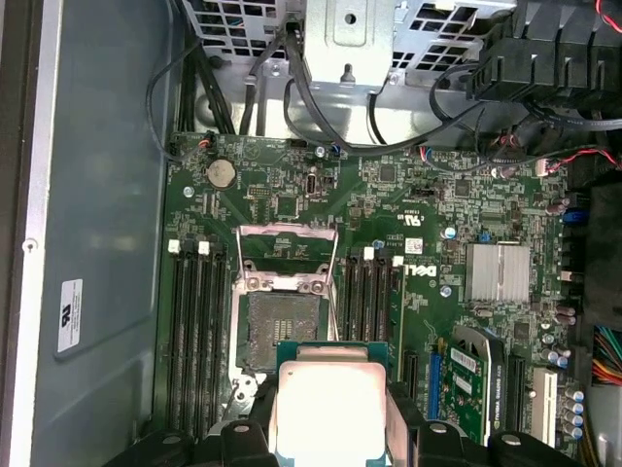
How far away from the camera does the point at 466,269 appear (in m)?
0.288

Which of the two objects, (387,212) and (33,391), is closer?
(33,391)

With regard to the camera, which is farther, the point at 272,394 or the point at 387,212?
the point at 387,212

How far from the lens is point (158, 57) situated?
0.258 metres

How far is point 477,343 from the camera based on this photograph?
0.233 meters

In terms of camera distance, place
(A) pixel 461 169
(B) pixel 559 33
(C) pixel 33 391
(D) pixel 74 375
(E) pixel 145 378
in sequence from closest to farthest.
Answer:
(C) pixel 33 391 → (D) pixel 74 375 → (B) pixel 559 33 → (E) pixel 145 378 → (A) pixel 461 169

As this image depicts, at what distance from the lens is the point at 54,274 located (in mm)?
155

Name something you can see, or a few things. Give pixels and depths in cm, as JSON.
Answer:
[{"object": "bare socket", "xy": [282, 326], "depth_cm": 27.9}, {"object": "cpu", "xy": [326, 409], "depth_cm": 14.8}]

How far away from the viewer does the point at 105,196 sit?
0.195 metres

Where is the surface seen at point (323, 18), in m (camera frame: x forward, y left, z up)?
(0.207, -0.008, 0.118)

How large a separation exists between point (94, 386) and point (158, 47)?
0.696 feet

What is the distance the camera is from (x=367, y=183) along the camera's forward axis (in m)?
0.289

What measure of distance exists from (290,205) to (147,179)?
0.099m

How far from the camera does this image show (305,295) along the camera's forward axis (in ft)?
0.917

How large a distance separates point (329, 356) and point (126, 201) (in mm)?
150

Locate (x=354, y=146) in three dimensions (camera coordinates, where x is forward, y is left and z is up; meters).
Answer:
(0.280, -0.033, 0.066)

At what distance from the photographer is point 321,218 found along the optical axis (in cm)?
28.7

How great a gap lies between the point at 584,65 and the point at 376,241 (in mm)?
164
